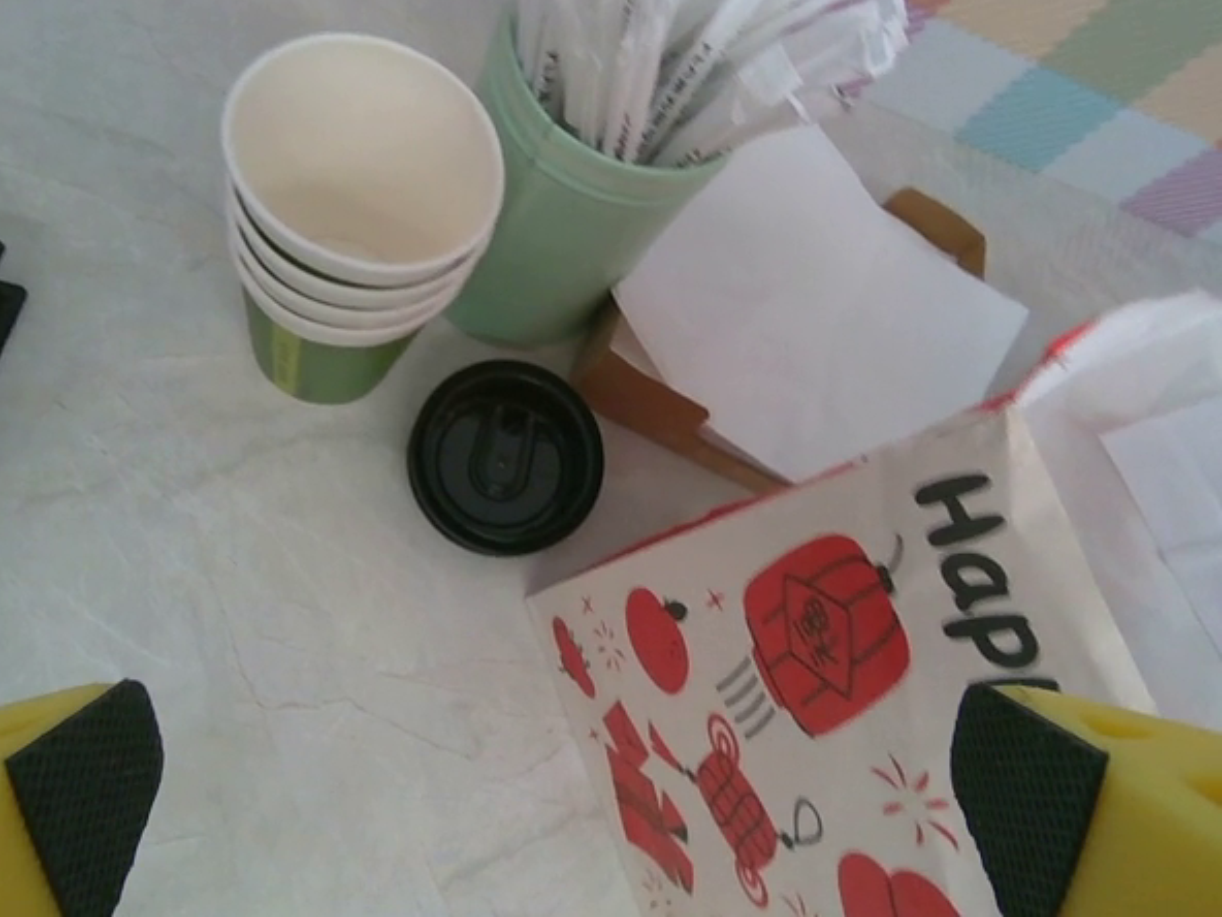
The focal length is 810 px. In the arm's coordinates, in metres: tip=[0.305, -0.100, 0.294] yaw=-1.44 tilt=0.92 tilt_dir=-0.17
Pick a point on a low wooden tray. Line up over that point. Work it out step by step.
Low wooden tray: at (655, 412)
Where the gripper would land: (303, 763)
Gap right in the picture ≈ 0.151 m
Gap up in the picture ≈ 0.164 m
Picture right, in the arm's axes = (cos(yaw), sin(yaw)) = (cos(-1.44), sin(-1.44)) = (0.130, -0.991)
Picture up, in the arm's axes = (-sin(yaw), cos(yaw)) = (0.991, 0.130)
Move = gap right * picture right + gap up * picture up = 0.151 * (0.130, -0.991) + 0.164 * (0.991, 0.130) = (0.182, -0.128) m
New position = tip + move = (0.305, -0.100) + (0.182, -0.128) = (0.487, -0.228) m
Length of the move = sqrt(0.182^2 + (-0.128)^2) = 0.223 m
Lined up before the move (within 0.02 m)? 0.223 >= 0.02, so no
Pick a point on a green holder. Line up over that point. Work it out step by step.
Green holder: at (552, 236)
Where the gripper would land: (303, 763)
Gap right in the picture ≈ 0.067 m
Gap up in the picture ≈ 0.199 m
Picture right, in the arm's axes = (cos(yaw), sin(yaw)) = (cos(-1.44), sin(-1.44)) = (0.130, -0.991)
Picture up, in the arm's axes = (-sin(yaw), cos(yaw)) = (0.991, 0.130)
Move = gap right * picture right + gap up * picture up = 0.067 * (0.130, -0.991) + 0.199 * (0.991, 0.130) = (0.206, -0.041) m
New position = tip + move = (0.305, -0.100) + (0.206, -0.041) = (0.511, -0.141) m
Length of the move = sqrt(0.206^2 + (-0.041)^2) = 0.210 m
Lined up before the move (within 0.02 m)? 0.210 >= 0.02, so no
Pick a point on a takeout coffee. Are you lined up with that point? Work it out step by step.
Takeout coffee: at (504, 455)
Where the gripper would land: (303, 763)
Gap right in the picture ≈ 0.076 m
Gap up in the picture ≈ 0.135 m
Picture right, in the arm's axes = (cos(yaw), sin(yaw)) = (cos(-1.44), sin(-1.44)) = (0.130, -0.991)
Picture up, in the arm's axes = (-sin(yaw), cos(yaw)) = (0.991, 0.130)
Move = gap right * picture right + gap up * picture up = 0.076 * (0.130, -0.991) + 0.135 * (0.991, 0.130) = (0.144, -0.058) m
New position = tip + move = (0.305, -0.100) + (0.144, -0.058) = (0.449, -0.158) m
Length of the move = sqrt(0.144^2 + (-0.058)^2) = 0.155 m
Lined up (within 0.02 m)? 0.155 >= 0.02, so no
